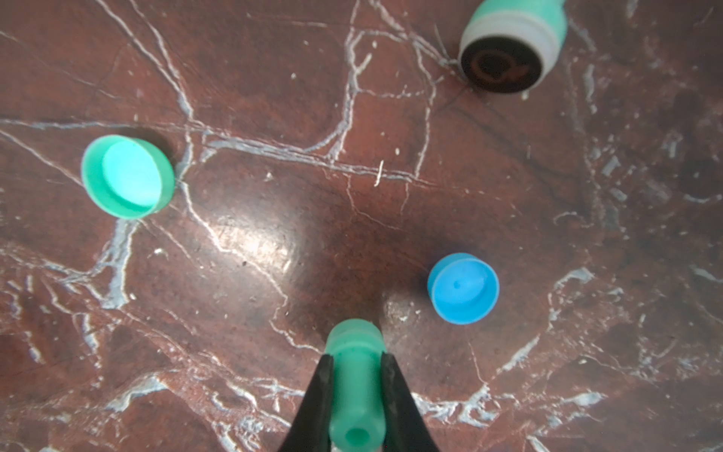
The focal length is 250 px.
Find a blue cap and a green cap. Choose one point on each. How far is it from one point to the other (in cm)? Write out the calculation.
Blue cap: pixel (462, 288), depth ≈ 10.7 cm
Green cap: pixel (127, 176), depth ≈ 9.2 cm
Gap in the image plane ≈ 13.5 cm
Depth gap = 10.7 - 9.2 = 1.5 cm
Distance = √(gap in the image plane² + depth gap²) = √(13.5² + 1.5²) = 13.6 cm
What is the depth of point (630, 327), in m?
0.12
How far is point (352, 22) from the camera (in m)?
0.09
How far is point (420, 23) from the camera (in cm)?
8.6
